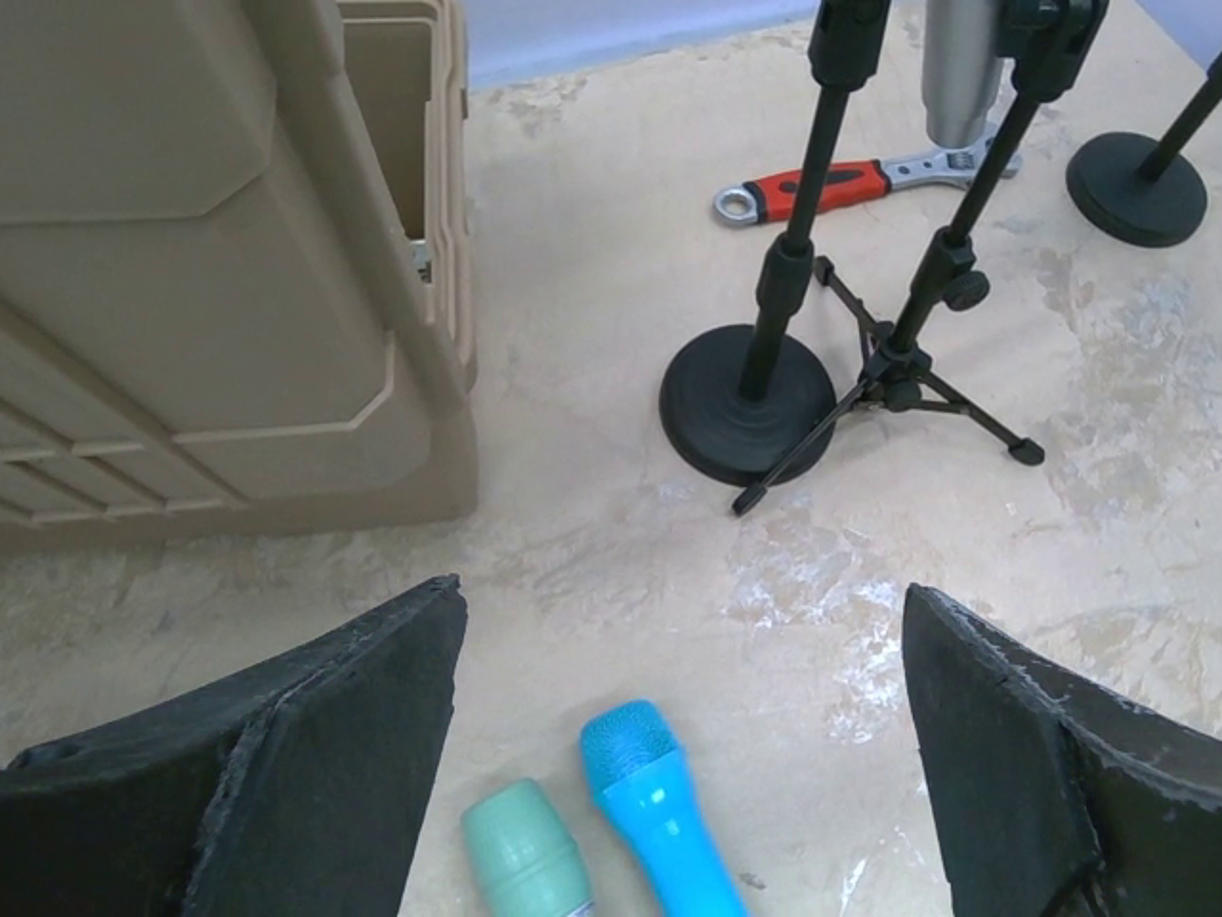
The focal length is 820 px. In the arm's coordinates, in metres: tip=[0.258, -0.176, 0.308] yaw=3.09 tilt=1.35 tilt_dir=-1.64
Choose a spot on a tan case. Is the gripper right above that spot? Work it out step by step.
Tan case: pixel (189, 348)
Going straight down, the gripper lands at: (648, 789)
Gap right in the picture ~ -0.106 m
Gap up in the picture ~ 0.054 m
Picture right, in the arm's axes = (cos(yaw), sin(yaw)) = (cos(3.09), sin(3.09)) = (-0.999, 0.052)
Picture up, in the arm's axes = (-sin(yaw), cos(yaw)) = (-0.052, -0.999)
Move = gap right * picture right + gap up * picture up = -0.106 * (-0.999, 0.052) + 0.054 * (-0.052, -0.999) = (0.103, -0.059) m
Goal = tip + move = (0.258, -0.176) + (0.103, -0.059) = (0.361, -0.235) m
Length of the move = sqrt(0.103**2 + (-0.059)**2) = 0.119 m
Lined up (within 0.02 m)? 0.119 >= 0.02, so no
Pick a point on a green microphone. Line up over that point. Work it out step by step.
Green microphone: pixel (527, 864)
Going straight down, the gripper lands at: (648, 789)
Gap right in the picture ~ -0.050 m
Gap up in the picture ~ -0.032 m
Picture right, in the arm's axes = (cos(yaw), sin(yaw)) = (cos(3.09), sin(3.09)) = (-0.999, 0.052)
Picture up, in the arm's axes = (-sin(yaw), cos(yaw)) = (-0.052, -0.999)
Move = gap right * picture right + gap up * picture up = -0.050 * (-0.999, 0.052) + (-0.032) * (-0.052, -0.999) = (0.052, 0.029) m
Goal = tip + move = (0.258, -0.176) + (0.052, 0.029) = (0.310, -0.147) m
Length of the move = sqrt(0.052**2 + 0.029**2) = 0.060 m
Already lined up (within 0.02 m)? 0.060 >= 0.02, so no
